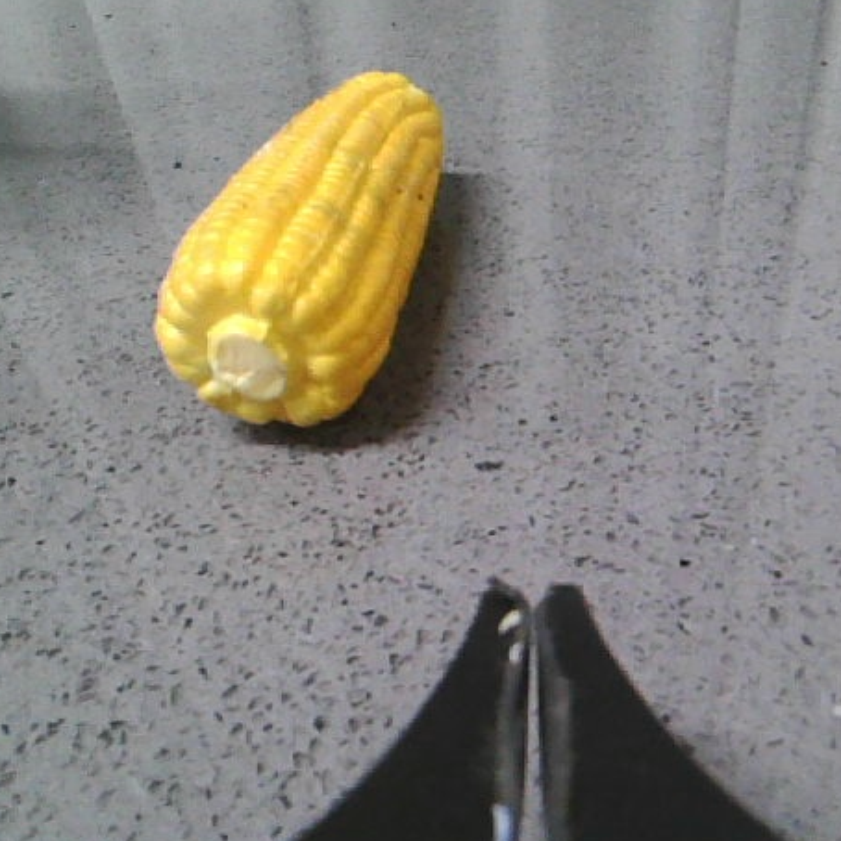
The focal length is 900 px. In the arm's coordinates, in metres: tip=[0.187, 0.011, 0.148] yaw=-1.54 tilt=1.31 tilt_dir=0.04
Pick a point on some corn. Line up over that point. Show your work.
Corn: pixel (284, 291)
Where the gripper would land: (549, 823)
Offset right in the image ≈ -0.049 m
Offset up in the image ≈ 0.090 m
Image right, in the arm's axes = (cos(yaw), sin(yaw)) = (cos(-1.54), sin(-1.54)) = (0.031, -1.000)
Image up, in the arm's axes = (-sin(yaw), cos(yaw)) = (1.000, 0.031)
Move = offset right · image right + offset up · image up = -0.049 · (0.031, -1.000) + 0.090 · (1.000, 0.031) = (0.088, 0.052) m
Target = tip + move = (0.187, 0.011) + (0.088, 0.052) = (0.275, 0.063) m
Distance to move = √(0.088² + 0.052²) = 0.102 m
Already lined up (within 0.02 m)? 0.102 ≥ 0.02, so no
